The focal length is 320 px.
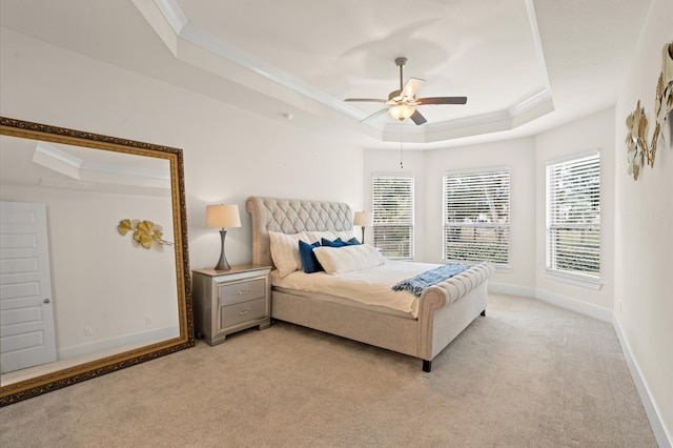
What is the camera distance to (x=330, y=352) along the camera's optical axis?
3.14 metres

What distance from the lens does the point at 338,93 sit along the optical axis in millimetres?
4305

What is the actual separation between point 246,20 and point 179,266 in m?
2.42

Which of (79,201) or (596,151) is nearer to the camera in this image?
(79,201)

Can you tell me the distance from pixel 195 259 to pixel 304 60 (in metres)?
2.52

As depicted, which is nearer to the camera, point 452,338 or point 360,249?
point 452,338

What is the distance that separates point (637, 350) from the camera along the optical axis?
2.62 meters

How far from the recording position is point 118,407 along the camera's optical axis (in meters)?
2.21

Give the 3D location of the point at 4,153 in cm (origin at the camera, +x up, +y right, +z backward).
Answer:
(52, -244, -236)

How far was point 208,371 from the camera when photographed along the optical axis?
2.75 meters

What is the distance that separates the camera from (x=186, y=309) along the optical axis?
3316 millimetres

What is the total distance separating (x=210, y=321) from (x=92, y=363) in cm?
99

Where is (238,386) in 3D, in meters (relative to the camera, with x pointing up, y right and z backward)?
(-1.27, -0.77, -2.50)

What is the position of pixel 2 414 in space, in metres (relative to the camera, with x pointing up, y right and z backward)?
(-1.26, -2.21, -2.12)

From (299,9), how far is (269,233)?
247cm

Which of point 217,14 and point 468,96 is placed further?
point 468,96

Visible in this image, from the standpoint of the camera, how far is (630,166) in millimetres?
2814

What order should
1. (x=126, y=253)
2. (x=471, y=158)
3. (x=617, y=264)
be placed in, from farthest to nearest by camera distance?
(x=471, y=158)
(x=617, y=264)
(x=126, y=253)

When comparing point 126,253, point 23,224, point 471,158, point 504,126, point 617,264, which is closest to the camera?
point 23,224

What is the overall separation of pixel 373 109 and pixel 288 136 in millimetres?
1373

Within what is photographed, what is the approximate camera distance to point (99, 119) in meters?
2.93

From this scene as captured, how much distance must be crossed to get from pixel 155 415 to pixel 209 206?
6.69 ft

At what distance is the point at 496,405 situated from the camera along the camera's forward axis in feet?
7.38
